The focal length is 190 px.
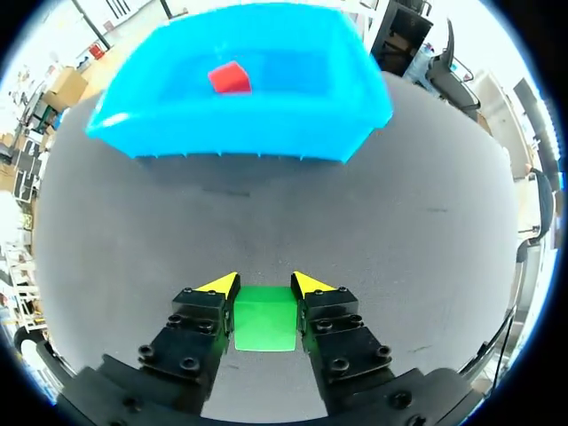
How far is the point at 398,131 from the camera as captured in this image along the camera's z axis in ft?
0.488

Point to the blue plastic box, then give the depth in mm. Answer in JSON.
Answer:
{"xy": [239, 133], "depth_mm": 115}

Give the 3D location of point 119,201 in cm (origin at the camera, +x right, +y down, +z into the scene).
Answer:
(-16.0, -0.7, 14.6)

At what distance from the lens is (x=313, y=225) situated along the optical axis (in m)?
0.138

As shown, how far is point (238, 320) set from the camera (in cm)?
8.6

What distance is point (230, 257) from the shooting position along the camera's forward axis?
5.35 inches

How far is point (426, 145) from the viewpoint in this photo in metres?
0.146

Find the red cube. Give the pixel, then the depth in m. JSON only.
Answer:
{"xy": [229, 77], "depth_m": 0.127}

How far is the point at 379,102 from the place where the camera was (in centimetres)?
7.5

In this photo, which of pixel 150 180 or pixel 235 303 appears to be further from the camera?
pixel 150 180

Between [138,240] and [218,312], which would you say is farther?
[138,240]

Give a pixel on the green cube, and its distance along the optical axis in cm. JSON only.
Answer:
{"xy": [264, 318], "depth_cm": 8.6}

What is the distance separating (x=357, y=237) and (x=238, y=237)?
0.300 feet

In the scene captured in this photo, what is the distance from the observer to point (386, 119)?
7.6cm

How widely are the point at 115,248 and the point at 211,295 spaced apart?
0.480 feet

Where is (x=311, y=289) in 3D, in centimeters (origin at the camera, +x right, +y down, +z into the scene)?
(1.9, 4.2, 8.7)

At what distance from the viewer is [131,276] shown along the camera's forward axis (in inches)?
5.28

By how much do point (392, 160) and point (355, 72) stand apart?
8.9 cm

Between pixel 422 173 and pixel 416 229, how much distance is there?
0.187 feet

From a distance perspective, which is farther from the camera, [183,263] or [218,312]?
[183,263]
